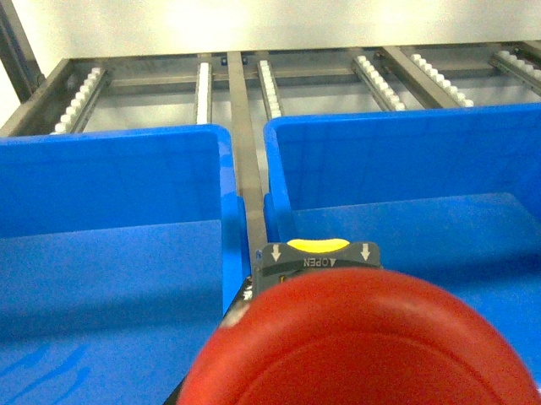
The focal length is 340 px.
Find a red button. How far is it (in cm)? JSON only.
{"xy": [355, 338], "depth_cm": 6.7}
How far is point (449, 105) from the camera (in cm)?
76.6
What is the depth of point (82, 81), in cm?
90.6
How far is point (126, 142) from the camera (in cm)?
39.4
